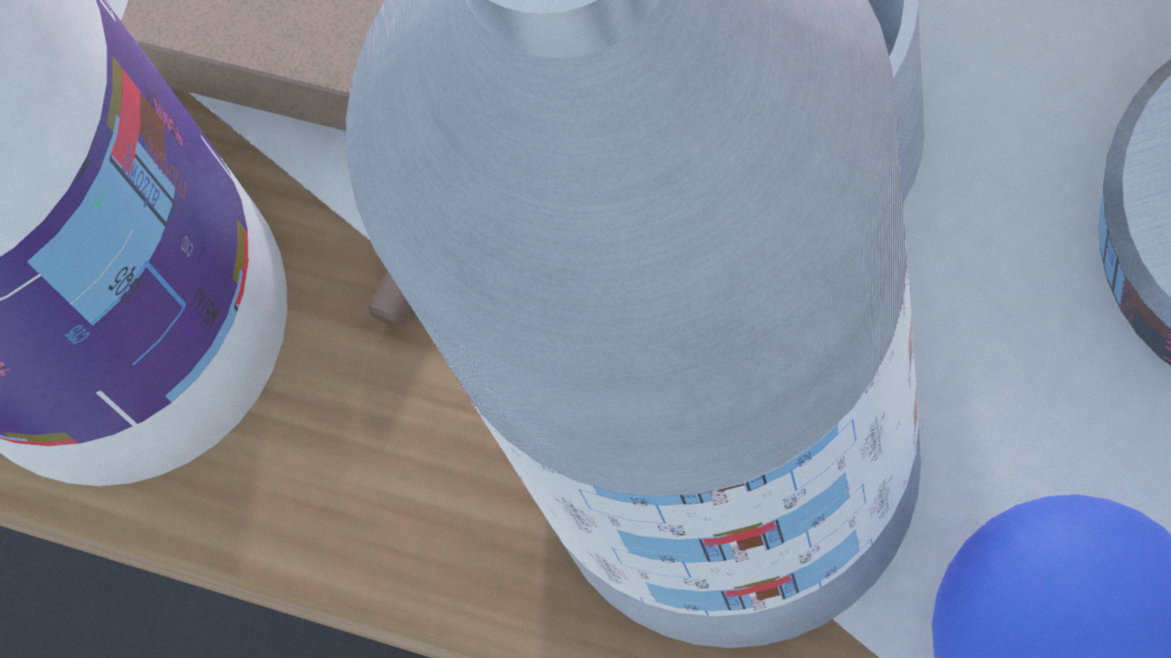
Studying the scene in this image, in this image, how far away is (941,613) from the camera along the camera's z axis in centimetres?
62.1

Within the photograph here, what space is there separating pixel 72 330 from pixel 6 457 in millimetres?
112

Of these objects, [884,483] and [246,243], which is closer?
[884,483]

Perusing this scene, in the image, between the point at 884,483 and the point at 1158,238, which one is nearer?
the point at 884,483

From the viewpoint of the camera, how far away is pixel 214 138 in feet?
2.370

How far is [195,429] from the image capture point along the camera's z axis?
2.243 feet

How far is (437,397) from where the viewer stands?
0.696m

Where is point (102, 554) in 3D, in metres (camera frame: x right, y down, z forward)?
(-0.120, 0.056, 0.717)

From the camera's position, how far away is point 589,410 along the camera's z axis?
1.524 ft

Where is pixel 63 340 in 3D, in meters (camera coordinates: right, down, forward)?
(-0.108, 0.002, 0.599)

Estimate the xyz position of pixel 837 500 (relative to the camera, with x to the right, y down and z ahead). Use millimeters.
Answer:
(50, 34, 568)

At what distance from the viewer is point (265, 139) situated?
718 millimetres

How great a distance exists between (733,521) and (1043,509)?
0.334ft

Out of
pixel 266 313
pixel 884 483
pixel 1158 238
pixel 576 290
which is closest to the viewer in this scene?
pixel 576 290

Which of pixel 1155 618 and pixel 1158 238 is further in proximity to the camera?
pixel 1158 238

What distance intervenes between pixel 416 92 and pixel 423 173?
0.50 inches

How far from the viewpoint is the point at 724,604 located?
24.30 inches

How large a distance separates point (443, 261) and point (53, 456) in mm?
256

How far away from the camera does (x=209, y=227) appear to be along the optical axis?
63.6 cm

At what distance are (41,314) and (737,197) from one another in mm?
206

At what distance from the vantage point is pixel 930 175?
0.693 metres

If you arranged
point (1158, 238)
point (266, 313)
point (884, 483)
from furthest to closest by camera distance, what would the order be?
point (266, 313) → point (1158, 238) → point (884, 483)

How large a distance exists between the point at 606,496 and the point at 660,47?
0.142m
